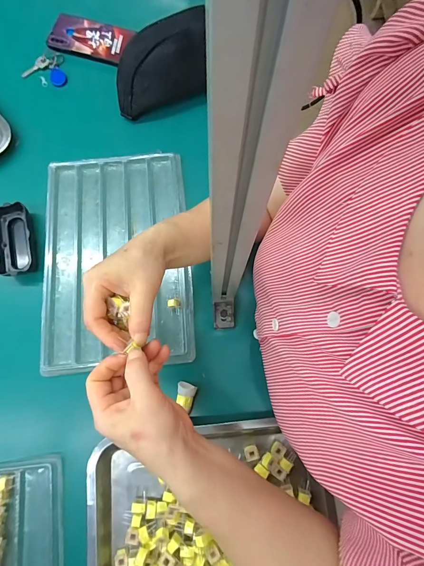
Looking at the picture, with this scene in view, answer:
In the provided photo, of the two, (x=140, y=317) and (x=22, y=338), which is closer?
(x=140, y=317)

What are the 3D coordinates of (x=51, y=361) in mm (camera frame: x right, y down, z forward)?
(-219, 107, 409)

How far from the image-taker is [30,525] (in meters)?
0.359

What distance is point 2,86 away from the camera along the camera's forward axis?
51.0 centimetres

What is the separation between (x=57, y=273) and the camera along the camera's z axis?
44.5cm

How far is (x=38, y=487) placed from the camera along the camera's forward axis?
0.373 metres

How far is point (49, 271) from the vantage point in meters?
0.441

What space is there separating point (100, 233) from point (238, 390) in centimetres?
31.0

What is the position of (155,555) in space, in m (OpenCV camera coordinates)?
(-0.065, 0.313, 0.345)

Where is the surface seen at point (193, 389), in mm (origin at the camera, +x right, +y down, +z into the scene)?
(-24, 137, 387)

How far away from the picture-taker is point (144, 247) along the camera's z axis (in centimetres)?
28.8

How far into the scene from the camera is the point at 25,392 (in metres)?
0.539

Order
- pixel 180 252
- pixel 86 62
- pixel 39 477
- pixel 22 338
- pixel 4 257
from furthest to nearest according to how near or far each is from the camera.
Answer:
pixel 22 338 > pixel 86 62 > pixel 4 257 > pixel 39 477 > pixel 180 252

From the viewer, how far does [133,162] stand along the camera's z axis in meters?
0.481

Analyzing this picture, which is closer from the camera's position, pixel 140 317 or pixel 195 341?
pixel 140 317

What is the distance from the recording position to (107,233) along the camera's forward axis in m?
0.460

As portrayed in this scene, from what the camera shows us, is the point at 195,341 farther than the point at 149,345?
Yes

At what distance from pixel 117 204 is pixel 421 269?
414 millimetres

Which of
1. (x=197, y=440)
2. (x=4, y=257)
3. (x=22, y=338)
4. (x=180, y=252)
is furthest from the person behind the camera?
(x=22, y=338)

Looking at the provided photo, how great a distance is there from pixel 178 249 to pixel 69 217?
0.814ft

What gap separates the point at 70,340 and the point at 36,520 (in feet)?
0.697

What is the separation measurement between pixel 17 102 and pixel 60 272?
314mm

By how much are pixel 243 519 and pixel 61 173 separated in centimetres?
50.7
